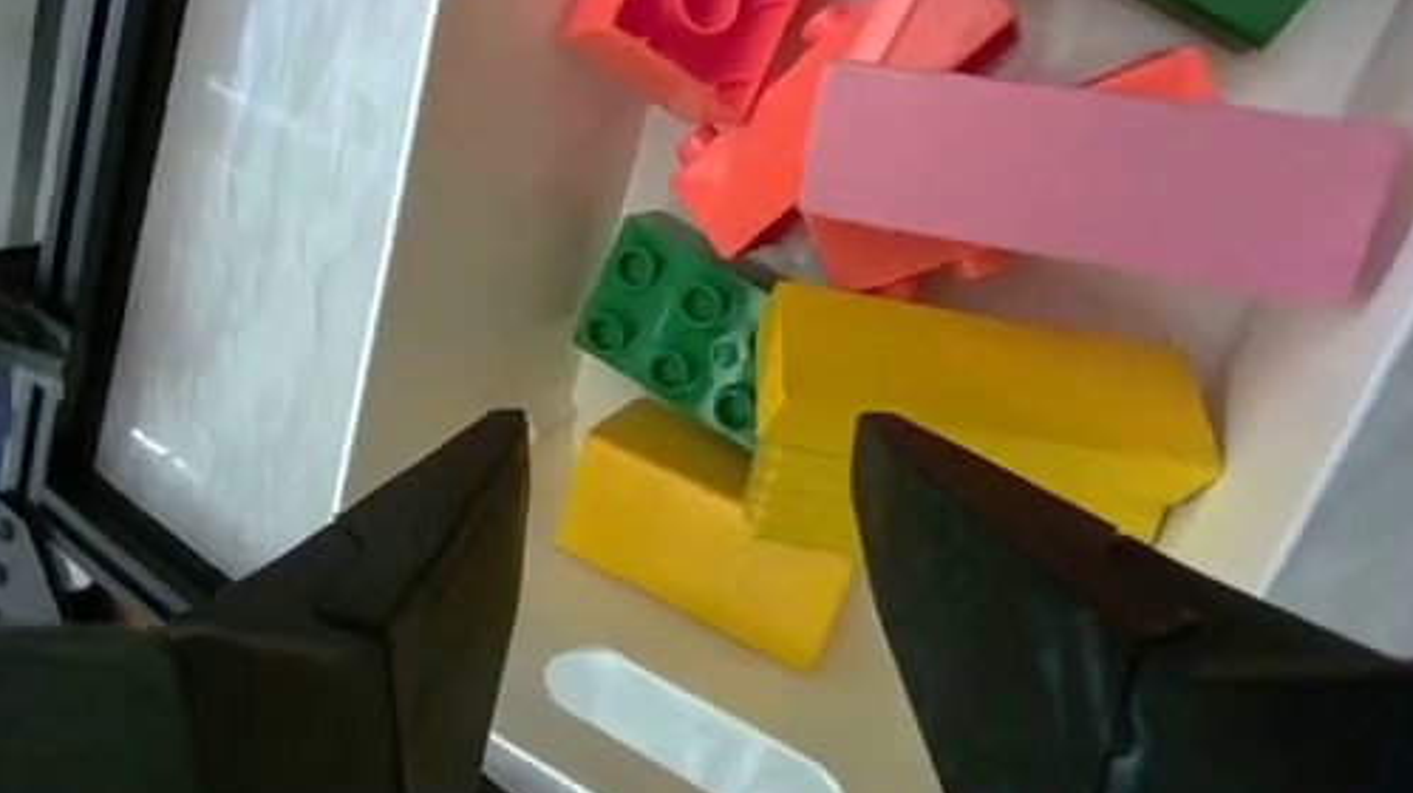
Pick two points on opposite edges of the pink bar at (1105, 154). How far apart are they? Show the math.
Physical size ≈ 2.4 cm
Edges: (1093, 261), (1112, 95)
Apparent size = sqrt((1112 - 1093)^2 + (261 - 95)^2) = 167 px
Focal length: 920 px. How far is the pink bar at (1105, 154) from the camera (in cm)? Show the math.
Depth = focal length * physical size / apparent size = 920 * 2.4 / 167 = 13.2 cm
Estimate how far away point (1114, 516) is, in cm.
15.8
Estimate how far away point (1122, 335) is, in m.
0.174
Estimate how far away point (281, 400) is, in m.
0.282
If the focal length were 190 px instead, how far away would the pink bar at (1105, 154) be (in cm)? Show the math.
Depth = focal length * physical size / apparent size = 190 * 2.4 / 167 = 2.7 cm
